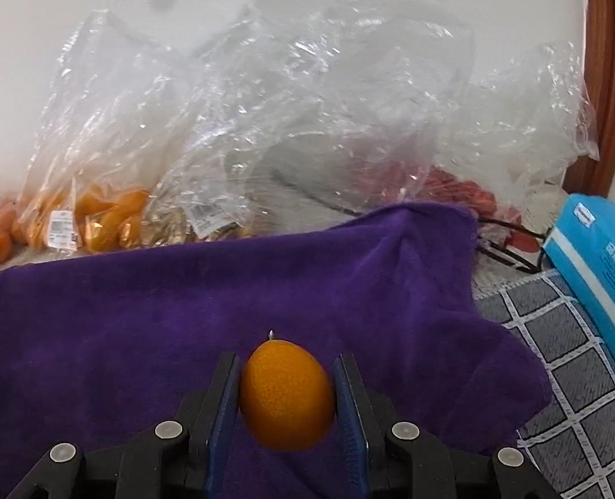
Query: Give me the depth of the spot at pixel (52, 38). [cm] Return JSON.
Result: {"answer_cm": 26}
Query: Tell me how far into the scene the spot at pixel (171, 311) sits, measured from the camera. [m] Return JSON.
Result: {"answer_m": 0.22}
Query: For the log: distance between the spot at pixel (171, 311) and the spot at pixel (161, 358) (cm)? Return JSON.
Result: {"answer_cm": 4}
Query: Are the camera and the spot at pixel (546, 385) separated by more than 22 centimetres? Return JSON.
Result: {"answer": false}
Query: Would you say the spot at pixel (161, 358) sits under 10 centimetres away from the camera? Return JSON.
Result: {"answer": false}
